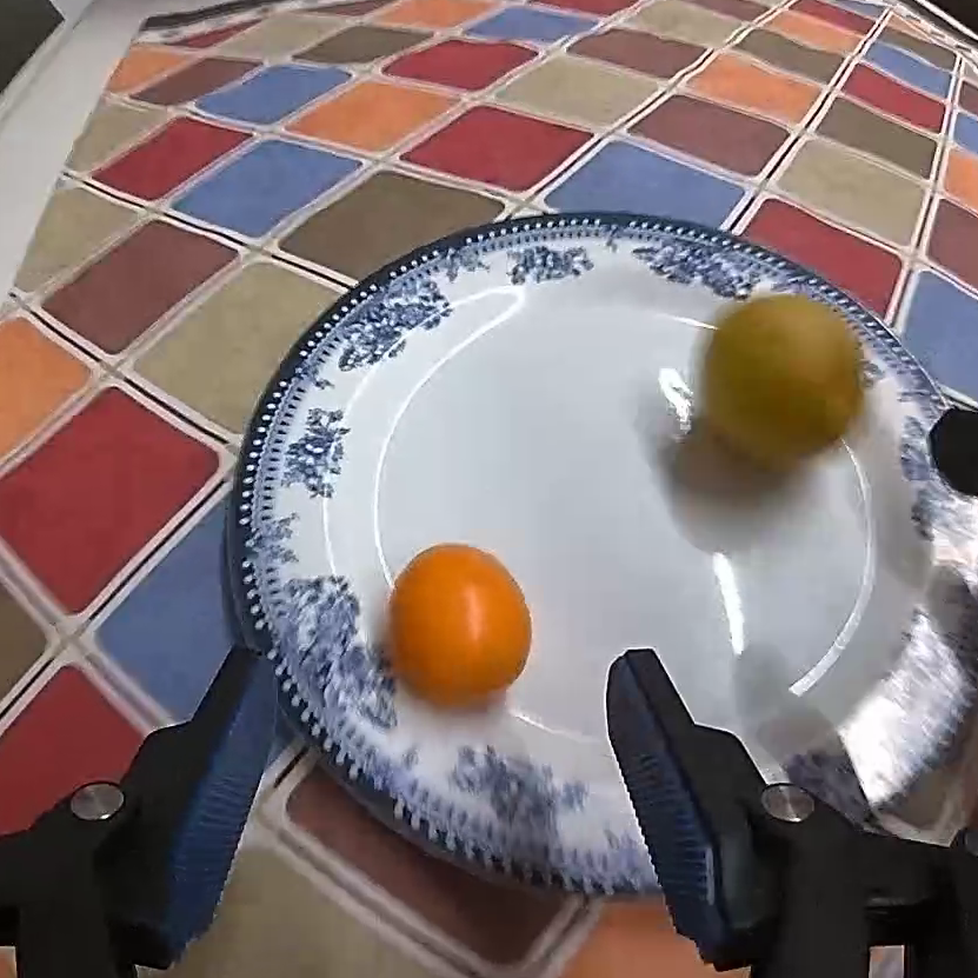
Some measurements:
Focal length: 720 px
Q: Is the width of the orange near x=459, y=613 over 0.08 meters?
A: No
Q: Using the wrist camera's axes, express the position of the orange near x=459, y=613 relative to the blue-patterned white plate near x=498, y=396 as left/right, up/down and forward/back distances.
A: Left: 0.013 meters, down: 0.053 meters, back: 0.065 meters
